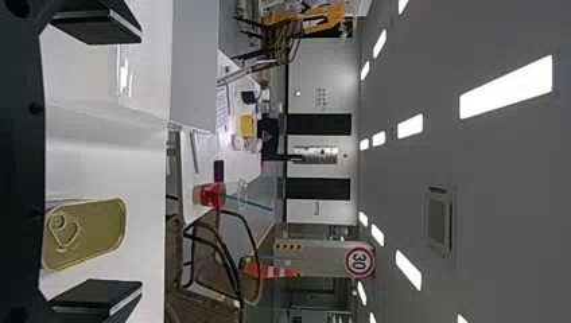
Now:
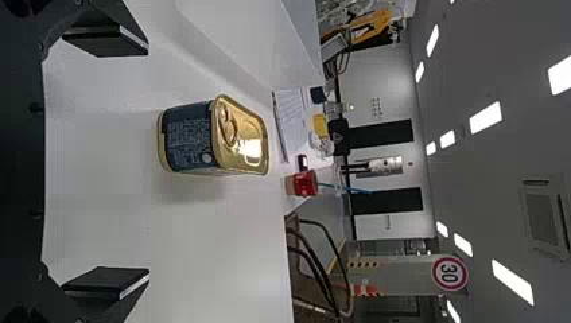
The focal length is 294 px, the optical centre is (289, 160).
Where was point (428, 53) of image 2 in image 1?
[375, 54]
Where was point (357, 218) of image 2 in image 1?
[289, 202]
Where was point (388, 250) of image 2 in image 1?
[314, 234]
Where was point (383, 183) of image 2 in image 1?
[317, 171]
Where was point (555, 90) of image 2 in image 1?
[462, 115]
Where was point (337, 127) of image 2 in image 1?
[267, 125]
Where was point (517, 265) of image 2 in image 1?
[414, 257]
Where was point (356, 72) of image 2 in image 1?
[306, 59]
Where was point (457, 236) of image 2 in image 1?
[374, 226]
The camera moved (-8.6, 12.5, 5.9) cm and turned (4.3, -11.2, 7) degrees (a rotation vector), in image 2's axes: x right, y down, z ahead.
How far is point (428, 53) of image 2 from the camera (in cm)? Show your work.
Same point in image 1: (375, 54)
Lens distortion: small
Corrected for the turn = (375, 54) rotated by (-4.3, 11.2, -7) degrees = (425, 58)
Disparity in y = 58 − 53 = 5 px, too small to triangulate
Estimated depth ≈ 685.7 cm
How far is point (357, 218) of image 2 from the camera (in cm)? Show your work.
Same point in image 1: (289, 202)
Lens distortion: small
Corrected for the turn = (289, 202) rotated by (-4.3, 11.2, -7) degrees = (354, 222)
Disparity in y = 222 − 218 = 4 px, too small to triangulate
Estimated depth ≈ 853.8 cm
